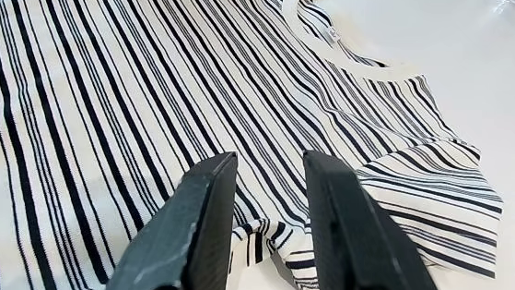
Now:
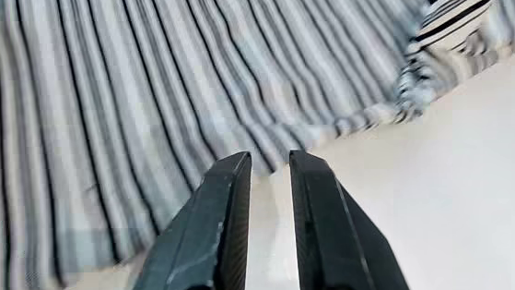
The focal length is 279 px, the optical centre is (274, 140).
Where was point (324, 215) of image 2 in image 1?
on the gripper
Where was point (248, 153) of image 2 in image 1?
on the gripper
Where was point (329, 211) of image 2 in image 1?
on the gripper
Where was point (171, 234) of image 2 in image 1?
on the gripper
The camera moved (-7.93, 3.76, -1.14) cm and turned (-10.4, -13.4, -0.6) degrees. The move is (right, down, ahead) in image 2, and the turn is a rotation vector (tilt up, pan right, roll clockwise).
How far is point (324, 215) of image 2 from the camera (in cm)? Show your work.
In image 1: it moves with the camera, so can't triangulate
Depth by eye: about 6.3 cm
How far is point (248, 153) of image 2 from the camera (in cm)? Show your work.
In image 1: it moves with the camera, so can't triangulate
Depth by eye: about 9.6 cm
